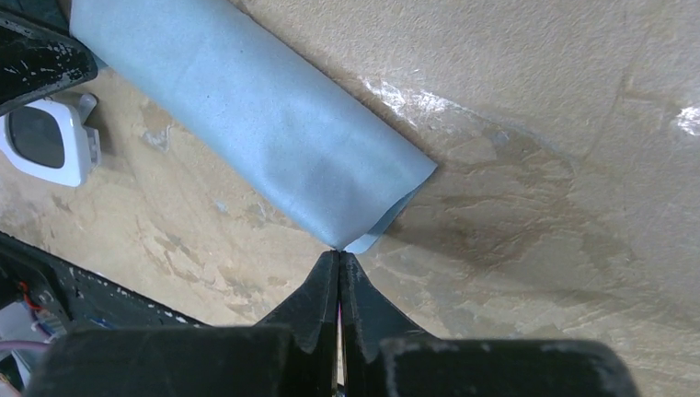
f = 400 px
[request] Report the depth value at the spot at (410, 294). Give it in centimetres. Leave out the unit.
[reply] 17.0
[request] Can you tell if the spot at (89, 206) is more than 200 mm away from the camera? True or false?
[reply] True
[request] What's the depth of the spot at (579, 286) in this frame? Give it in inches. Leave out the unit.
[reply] 5.2
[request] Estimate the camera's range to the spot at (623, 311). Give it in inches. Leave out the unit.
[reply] 5.0
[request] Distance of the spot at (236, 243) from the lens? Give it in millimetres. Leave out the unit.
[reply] 214
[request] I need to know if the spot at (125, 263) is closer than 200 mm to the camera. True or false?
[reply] False
